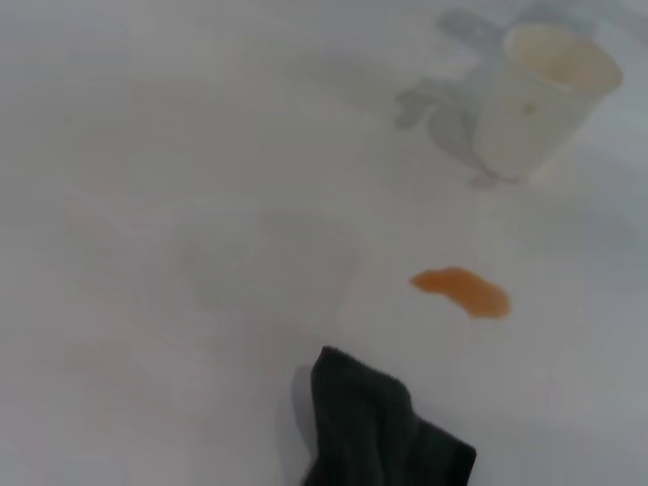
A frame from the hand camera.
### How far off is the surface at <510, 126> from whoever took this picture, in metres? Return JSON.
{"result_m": 0.383}

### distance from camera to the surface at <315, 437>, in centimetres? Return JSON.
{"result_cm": 28.0}

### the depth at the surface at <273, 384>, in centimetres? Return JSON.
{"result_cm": 29.2}

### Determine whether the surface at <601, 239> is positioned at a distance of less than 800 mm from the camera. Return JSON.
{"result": true}

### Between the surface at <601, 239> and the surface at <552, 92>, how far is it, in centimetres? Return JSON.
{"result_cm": 11.3}

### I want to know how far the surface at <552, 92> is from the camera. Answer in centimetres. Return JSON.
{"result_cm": 35.2}

